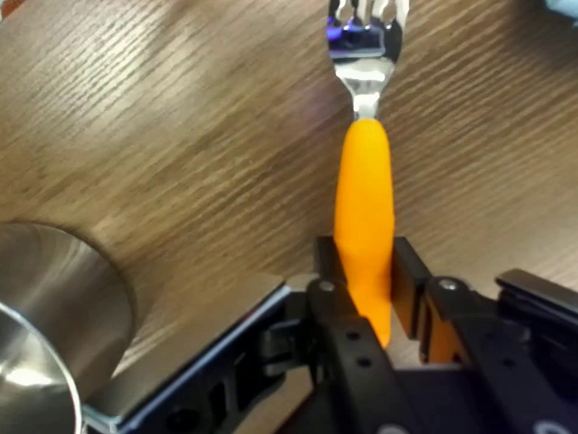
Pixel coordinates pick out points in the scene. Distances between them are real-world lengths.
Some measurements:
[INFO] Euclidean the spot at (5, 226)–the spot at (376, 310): 17 cm
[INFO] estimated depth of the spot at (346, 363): 9 cm
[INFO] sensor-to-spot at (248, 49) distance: 18 cm
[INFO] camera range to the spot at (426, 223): 21 cm
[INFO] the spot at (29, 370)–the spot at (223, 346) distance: 18 cm
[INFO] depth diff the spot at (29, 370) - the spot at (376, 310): 7 cm
